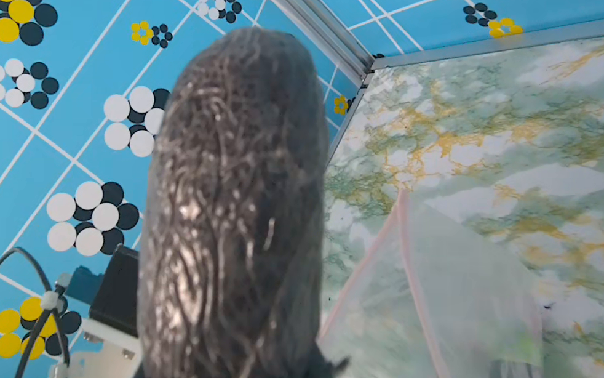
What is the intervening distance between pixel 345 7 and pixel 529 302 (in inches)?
17.92

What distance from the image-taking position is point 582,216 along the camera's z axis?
0.39m

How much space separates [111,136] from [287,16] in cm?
32.8

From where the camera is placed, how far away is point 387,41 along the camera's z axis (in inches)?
26.48

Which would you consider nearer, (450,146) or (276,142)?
(276,142)

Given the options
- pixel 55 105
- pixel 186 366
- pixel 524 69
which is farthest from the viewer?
pixel 524 69

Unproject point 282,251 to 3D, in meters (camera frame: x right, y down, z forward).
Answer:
(-0.004, 0.010, 0.073)

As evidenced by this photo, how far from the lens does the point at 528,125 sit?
1.511 ft

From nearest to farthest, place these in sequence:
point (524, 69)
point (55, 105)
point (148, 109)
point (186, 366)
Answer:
1. point (186, 366)
2. point (55, 105)
3. point (524, 69)
4. point (148, 109)

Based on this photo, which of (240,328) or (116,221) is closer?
(240,328)

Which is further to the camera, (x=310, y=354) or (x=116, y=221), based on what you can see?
(x=116, y=221)

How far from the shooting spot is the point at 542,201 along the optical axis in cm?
41.8

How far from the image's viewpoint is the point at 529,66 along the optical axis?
49.5 cm

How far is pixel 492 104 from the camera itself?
1.650ft

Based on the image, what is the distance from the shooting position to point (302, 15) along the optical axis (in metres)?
0.65

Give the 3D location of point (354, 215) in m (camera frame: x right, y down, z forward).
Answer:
(0.060, 0.027, 0.556)

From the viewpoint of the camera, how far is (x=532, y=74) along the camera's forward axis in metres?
0.49

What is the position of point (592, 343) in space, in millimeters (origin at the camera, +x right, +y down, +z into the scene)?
(191, 95, 350)

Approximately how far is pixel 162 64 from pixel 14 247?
0.29 m

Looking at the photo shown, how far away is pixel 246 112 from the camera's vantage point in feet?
0.24

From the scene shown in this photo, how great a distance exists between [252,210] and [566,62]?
493 millimetres

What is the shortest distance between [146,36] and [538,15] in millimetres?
473

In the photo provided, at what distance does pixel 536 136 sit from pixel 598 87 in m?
0.06
